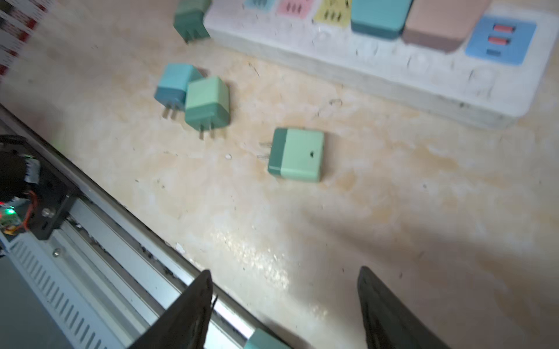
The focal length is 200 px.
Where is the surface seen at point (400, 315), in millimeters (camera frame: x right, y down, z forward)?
(39, 45, 65)

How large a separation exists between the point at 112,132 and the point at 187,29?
0.17m

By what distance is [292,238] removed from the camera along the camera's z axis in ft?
0.58

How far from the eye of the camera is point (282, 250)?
177 mm

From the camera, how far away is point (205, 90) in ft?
0.68

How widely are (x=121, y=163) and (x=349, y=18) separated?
30.3 centimetres

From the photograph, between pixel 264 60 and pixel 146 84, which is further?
pixel 146 84

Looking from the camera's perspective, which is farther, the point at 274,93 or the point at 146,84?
the point at 146,84

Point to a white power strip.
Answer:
[393, 76]

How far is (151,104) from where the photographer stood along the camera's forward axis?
26.1cm

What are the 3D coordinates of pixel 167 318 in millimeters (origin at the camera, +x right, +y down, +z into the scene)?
(-39, 46, 65)

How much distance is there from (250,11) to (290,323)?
0.29 meters

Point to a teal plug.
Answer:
[263,339]

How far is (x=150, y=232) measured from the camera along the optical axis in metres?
0.22

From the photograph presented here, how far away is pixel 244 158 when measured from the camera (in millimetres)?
208

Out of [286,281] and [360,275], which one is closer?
[360,275]

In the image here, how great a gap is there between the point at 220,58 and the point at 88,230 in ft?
0.84

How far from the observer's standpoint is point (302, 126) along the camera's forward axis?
0.20 m

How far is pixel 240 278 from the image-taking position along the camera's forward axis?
182mm
